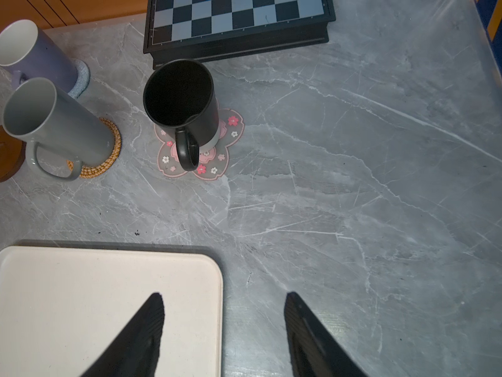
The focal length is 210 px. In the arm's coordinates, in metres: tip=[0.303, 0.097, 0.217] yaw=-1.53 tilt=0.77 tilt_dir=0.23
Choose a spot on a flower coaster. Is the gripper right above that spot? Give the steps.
Flower coaster: pixel (212, 165)
Going straight down, the gripper lands at: (248, 266)
Offset right in the picture ≈ -0.050 m
Offset up in the picture ≈ 0.139 m
Picture right, in the arm's axes = (cos(yaw), sin(yaw)) = (cos(-1.53), sin(-1.53)) = (0.041, -0.999)
Picture up, in the arm's axes = (-sin(yaw), cos(yaw)) = (0.999, 0.041)
Move = offset right · picture right + offset up · picture up = -0.050 · (0.041, -0.999) + 0.139 · (0.999, 0.041) = (0.137, 0.056) m
Target = tip + move = (0.303, 0.097) + (0.137, 0.056) = (0.440, 0.153) m
Distance to move = √(0.137² + 0.056²) = 0.148 m
Lined up (within 0.02 m)? 0.148 ≥ 0.02, so no
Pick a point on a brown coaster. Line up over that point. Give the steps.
Brown coaster: pixel (89, 172)
Going straight down, the gripper lands at: (248, 266)
Offset right in the picture ≈ -0.266 m
Offset up in the picture ≈ 0.143 m
Picture right, in the arm's axes = (cos(yaw), sin(yaw)) = (cos(-1.53), sin(-1.53)) = (0.041, -0.999)
Picture up, in the arm's axes = (-sin(yaw), cos(yaw)) = (0.999, 0.041)
Move = offset right · picture right + offset up · picture up = -0.266 · (0.041, -0.999) + 0.143 · (0.999, 0.041) = (0.132, 0.272) m
Target = tip + move = (0.303, 0.097) + (0.132, 0.272) = (0.435, 0.369) m
Distance to move = √(0.132² + 0.272²) = 0.302 m
Lined up before moving (within 0.02 m)? 0.302 ≥ 0.02, so no
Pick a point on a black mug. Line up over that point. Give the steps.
Black mug: pixel (179, 98)
Going straight down, the gripper lands at: (248, 266)
Offset right in the picture ≈ -0.089 m
Offset up in the picture ≈ 0.221 m
Picture right, in the arm's axes = (cos(yaw), sin(yaw)) = (cos(-1.53), sin(-1.53)) = (0.041, -0.999)
Picture up, in the arm's axes = (-sin(yaw), cos(yaw)) = (0.999, 0.041)
Move = offset right · picture right + offset up · picture up = -0.089 · (0.041, -0.999) + 0.221 · (0.999, 0.041) = (0.217, 0.098) m
Target = tip + move = (0.303, 0.097) + (0.217, 0.098) = (0.520, 0.195) m
Distance to move = √(0.217² + 0.098²) = 0.238 m
Lined up before moving (within 0.02 m)? 0.238 ≥ 0.02, so no
